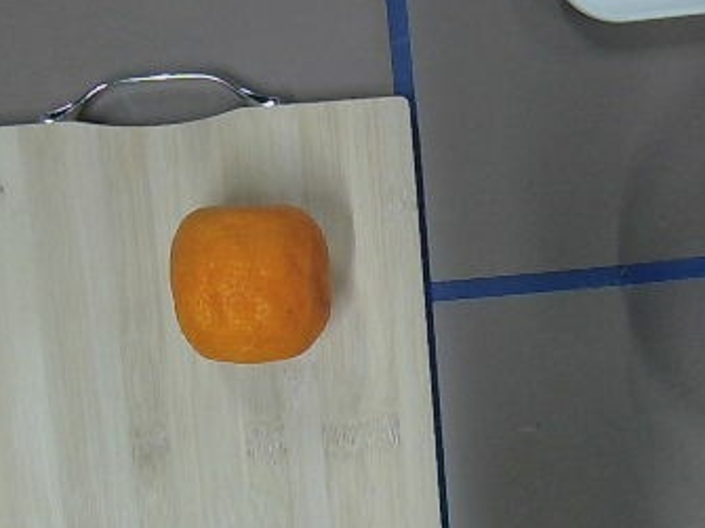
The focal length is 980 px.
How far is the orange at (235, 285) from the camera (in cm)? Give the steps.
Real size ≈ 6.7 cm
Opposite edges: (171, 285), (329, 285)
Size in the image = 329 - 171 = 158 px
Depth = focal length · real size / size in the image = 980 · 6.7 / 158 = 41.6 cm
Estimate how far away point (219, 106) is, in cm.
46.9
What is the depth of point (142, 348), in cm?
47.4
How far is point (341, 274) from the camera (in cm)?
47.0
